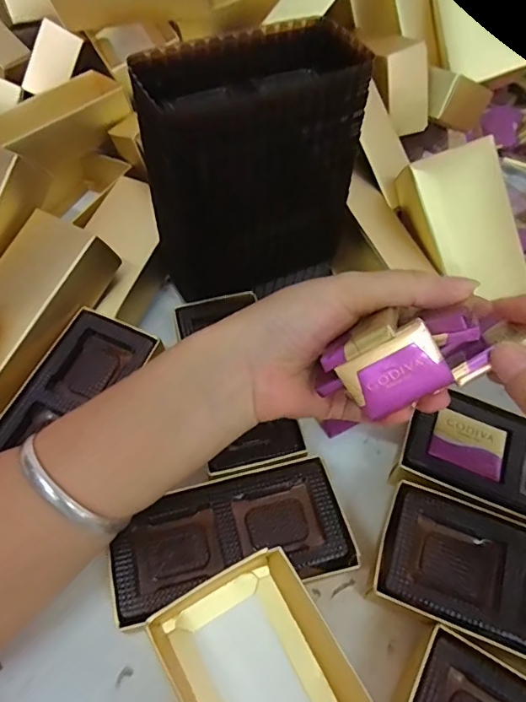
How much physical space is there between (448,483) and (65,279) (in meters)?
0.240

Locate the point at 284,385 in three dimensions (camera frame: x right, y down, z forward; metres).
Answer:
(0.010, 0.015, 0.222)

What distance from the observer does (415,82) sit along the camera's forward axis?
351mm

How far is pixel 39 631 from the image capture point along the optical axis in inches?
9.64

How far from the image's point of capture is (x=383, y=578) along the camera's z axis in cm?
23.4

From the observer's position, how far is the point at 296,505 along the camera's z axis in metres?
0.257

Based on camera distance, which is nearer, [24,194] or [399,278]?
[399,278]

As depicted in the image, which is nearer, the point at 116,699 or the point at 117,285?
the point at 116,699

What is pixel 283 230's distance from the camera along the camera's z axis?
30.7 cm

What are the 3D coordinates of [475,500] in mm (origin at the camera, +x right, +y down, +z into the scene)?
(108, 76, 255)

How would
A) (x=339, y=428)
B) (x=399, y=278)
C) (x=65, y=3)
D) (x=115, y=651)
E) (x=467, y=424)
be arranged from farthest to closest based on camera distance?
(x=65, y=3) > (x=339, y=428) > (x=467, y=424) > (x=115, y=651) > (x=399, y=278)

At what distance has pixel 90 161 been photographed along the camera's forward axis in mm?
385

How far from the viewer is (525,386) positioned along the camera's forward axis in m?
0.196

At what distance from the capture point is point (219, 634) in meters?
0.218

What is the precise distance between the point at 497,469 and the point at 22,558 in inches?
9.10

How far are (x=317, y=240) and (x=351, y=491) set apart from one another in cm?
16.0

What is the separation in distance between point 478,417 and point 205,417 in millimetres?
162

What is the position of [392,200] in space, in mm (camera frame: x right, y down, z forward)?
(88, -102, 339)

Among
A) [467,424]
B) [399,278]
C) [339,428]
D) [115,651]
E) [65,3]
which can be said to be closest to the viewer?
[399,278]

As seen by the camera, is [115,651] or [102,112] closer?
[115,651]

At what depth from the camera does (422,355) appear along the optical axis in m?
0.200

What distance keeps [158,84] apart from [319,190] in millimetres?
105

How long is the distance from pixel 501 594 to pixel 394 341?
0.439 feet
